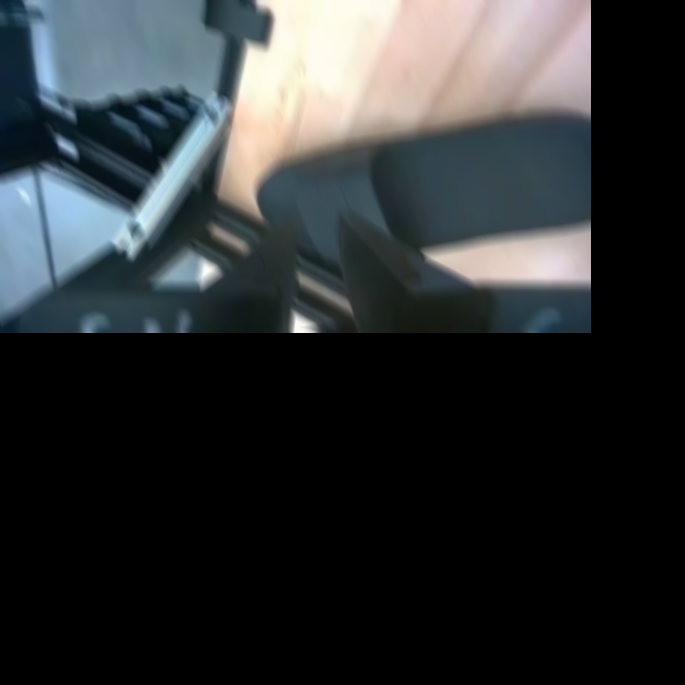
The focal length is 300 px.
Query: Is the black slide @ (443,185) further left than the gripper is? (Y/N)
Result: N.
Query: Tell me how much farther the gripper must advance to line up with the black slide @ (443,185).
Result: Roughly 8.9 cm.
